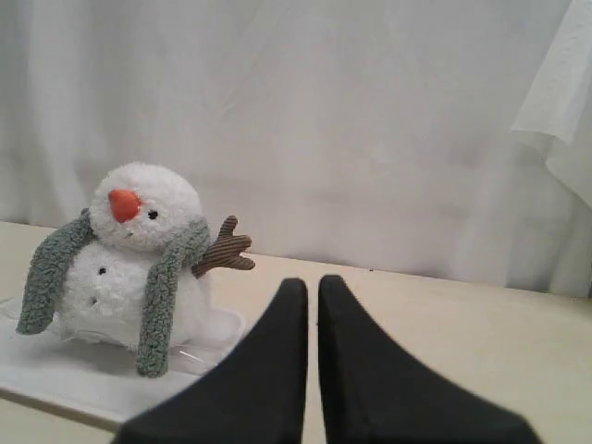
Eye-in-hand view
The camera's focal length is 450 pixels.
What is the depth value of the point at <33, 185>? Roughly 745 millimeters.
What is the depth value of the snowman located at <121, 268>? Roughly 424 millimeters.
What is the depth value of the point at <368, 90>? Roughly 671 millimeters.
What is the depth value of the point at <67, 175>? Roughly 738 millimeters.
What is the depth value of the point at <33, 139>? Roughly 722 millimeters.
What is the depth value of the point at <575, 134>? Roughly 635 millimeters.
